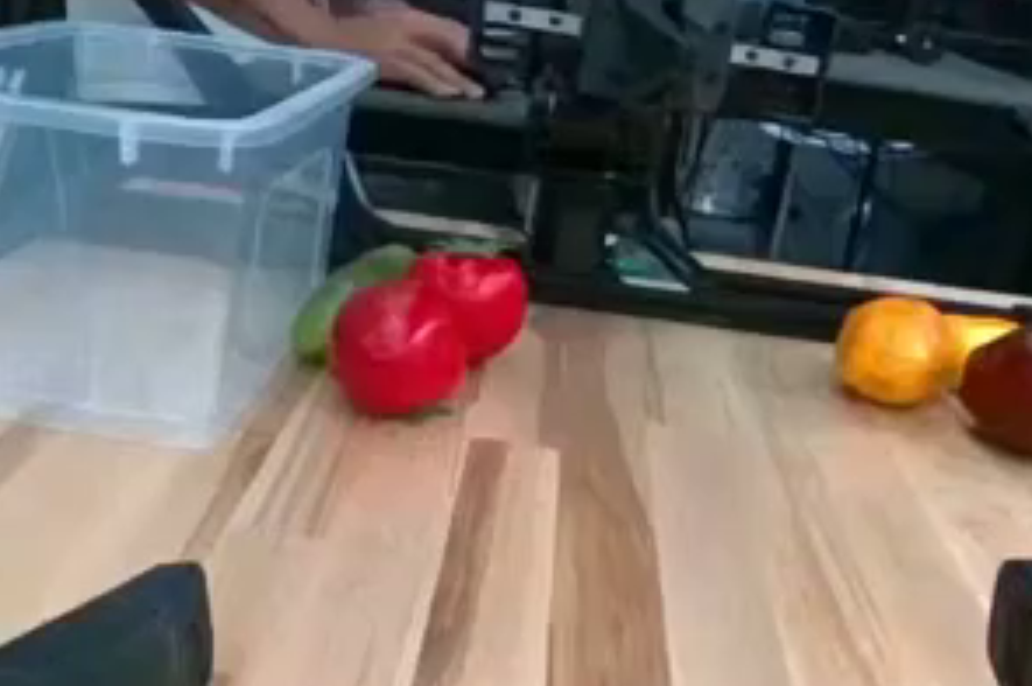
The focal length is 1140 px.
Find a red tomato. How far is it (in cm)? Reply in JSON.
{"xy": [397, 337], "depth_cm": 53.9}
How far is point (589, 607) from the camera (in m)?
0.43
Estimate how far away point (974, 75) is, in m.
1.13
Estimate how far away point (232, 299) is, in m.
0.47
